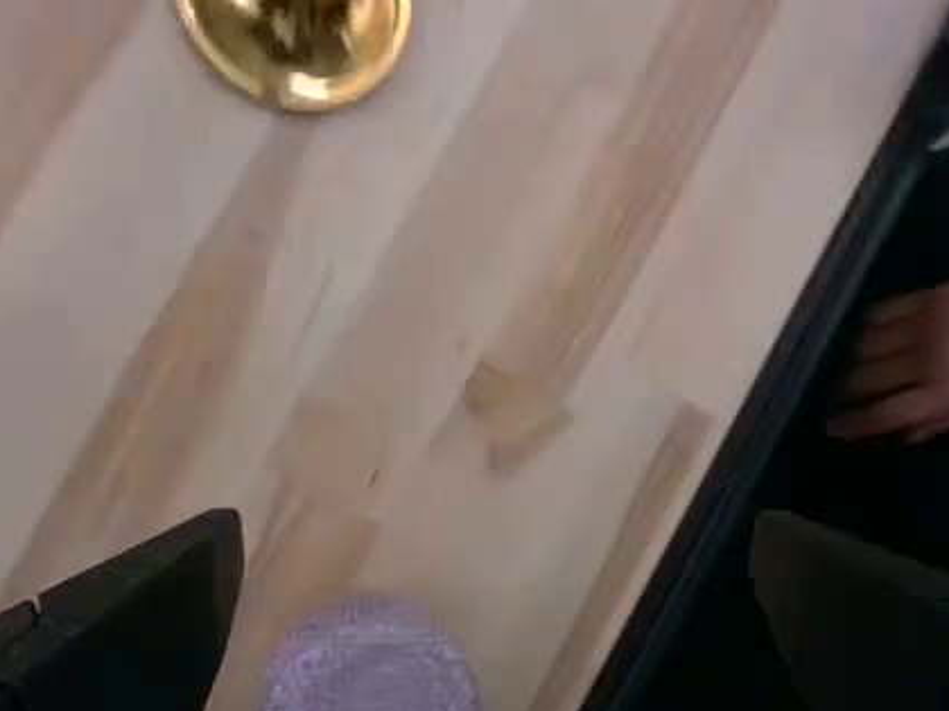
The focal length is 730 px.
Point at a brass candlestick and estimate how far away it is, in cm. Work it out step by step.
Location: (306, 53)
Edge pixels: (204, 56), (398, 56)
Span in the image = 398 − 204 = 194 px
True span ≈ 5.9 cm
Distance = focal length × true span ÷ span in the image = 730 × 5.9 ÷ 194 = 22.2 cm
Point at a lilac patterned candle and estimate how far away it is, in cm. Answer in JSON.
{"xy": [371, 700], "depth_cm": 21.5}
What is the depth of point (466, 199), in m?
0.25
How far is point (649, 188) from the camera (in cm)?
26.7
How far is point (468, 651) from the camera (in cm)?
26.9
